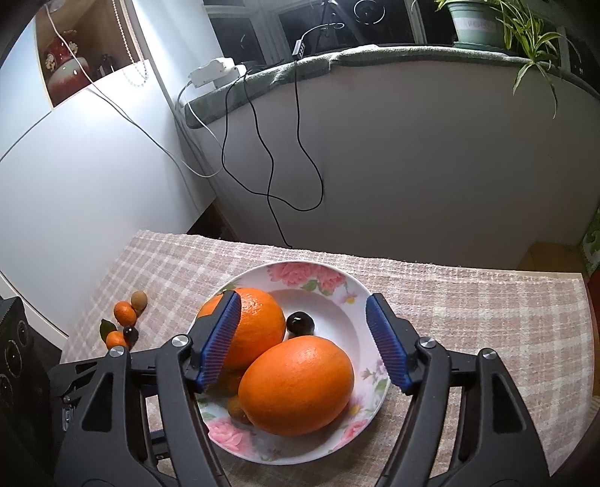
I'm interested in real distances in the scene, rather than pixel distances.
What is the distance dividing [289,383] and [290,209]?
0.55m

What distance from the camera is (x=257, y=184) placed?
58.9 cm

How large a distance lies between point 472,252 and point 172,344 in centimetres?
64.3

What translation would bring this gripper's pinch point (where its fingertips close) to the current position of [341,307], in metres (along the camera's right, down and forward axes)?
(0.031, 0.022, 0.053)

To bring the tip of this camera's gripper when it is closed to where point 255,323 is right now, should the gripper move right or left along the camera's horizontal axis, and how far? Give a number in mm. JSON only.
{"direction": "left", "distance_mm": 32}

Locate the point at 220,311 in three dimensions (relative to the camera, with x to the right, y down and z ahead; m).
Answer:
(-0.036, 0.033, 0.095)

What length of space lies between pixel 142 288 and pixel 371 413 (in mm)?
363

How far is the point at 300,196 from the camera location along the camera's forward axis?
57.9 centimetres

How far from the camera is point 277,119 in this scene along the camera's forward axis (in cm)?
43.5

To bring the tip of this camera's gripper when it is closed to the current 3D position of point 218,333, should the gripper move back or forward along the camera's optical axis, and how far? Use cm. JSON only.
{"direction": "back", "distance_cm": 4.6}

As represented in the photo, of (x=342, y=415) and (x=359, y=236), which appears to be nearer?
(x=342, y=415)

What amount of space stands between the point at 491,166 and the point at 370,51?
1.040 feet

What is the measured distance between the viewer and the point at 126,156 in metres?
0.42

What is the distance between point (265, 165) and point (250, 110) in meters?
0.14

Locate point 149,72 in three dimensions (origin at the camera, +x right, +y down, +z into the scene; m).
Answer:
(-0.417, -0.453, 0.406)

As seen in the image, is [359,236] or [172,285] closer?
[172,285]

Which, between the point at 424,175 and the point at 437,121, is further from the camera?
the point at 424,175

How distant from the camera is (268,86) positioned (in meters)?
0.39

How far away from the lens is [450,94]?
27.9 centimetres

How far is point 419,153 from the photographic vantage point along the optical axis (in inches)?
15.26

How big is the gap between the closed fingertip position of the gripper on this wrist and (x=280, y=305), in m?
0.09

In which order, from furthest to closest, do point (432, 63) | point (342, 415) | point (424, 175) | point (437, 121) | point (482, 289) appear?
point (424, 175) > point (437, 121) > point (432, 63) > point (482, 289) > point (342, 415)

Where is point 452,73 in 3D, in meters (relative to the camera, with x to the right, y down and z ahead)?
(0.252, -0.274, 0.249)

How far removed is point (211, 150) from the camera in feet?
1.89

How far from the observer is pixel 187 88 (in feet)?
1.66

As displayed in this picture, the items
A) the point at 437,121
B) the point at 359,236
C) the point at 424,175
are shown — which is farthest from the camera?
the point at 359,236

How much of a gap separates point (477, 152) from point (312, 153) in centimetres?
34.9
